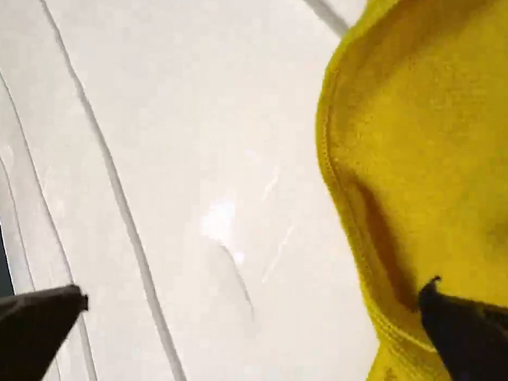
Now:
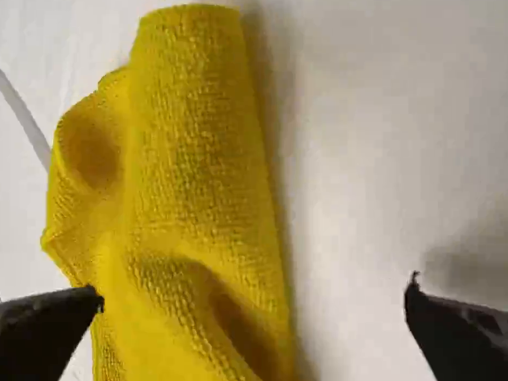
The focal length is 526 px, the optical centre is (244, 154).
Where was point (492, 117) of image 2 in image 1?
out of view
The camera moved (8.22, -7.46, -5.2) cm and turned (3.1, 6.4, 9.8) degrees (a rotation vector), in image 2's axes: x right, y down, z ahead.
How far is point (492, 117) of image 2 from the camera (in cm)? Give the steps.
In image 1: out of view, so can't triangulate
Depth ≈ 10.9 cm
